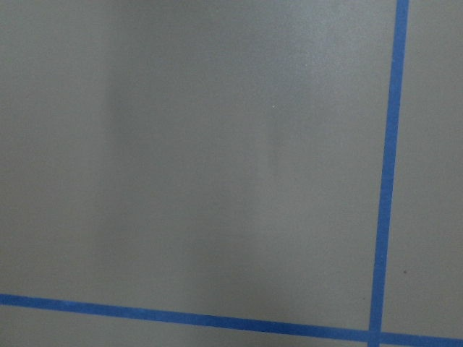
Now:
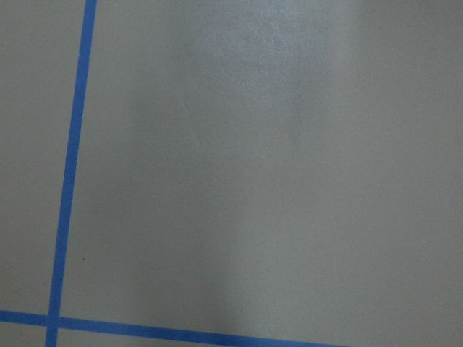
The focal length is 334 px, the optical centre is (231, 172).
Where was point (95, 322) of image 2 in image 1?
[420, 337]
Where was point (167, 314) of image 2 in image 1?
out of view
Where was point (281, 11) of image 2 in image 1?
out of view
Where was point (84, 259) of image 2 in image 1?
[405, 272]
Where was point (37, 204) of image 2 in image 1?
[353, 216]
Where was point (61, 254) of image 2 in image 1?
[381, 268]
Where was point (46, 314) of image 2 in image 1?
[367, 329]
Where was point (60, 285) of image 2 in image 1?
[381, 299]
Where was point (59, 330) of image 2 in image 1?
[381, 344]
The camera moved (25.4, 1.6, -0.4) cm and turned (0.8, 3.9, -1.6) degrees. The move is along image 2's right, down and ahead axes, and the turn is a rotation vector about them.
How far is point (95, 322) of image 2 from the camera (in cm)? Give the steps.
Same point in image 1: (420, 337)
Lens distortion: small
Without the rotation = (420, 337) rotated by (-0.8, -3.9, 1.6) degrees = (388, 342)
Disparity in x = 388 - 95 = 293 px
Pixels from centre = 388 - 231 = 157 px
Depth = (focal length * move right - pixels from centre * move ahead) / disparity = (334 * 25.4 - 157 * (-0.4)) / 293 = (8483.6 - (-62.8)) / 293 = 8546.4 / 293 = 29.2 cm
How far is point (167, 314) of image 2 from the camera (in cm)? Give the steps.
Same point in image 1: out of view, so can't triangulate
Estimated depth ≈ 29.1 cm
